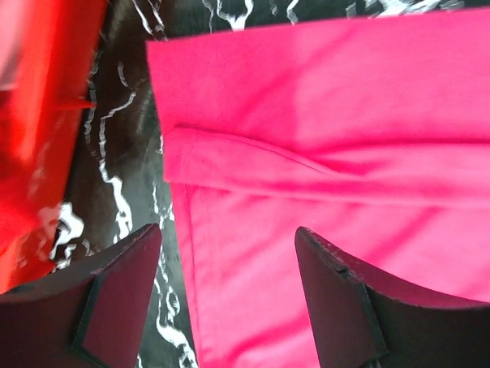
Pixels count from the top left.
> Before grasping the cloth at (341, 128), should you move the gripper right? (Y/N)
Y
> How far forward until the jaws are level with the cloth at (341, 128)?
9 centimeters
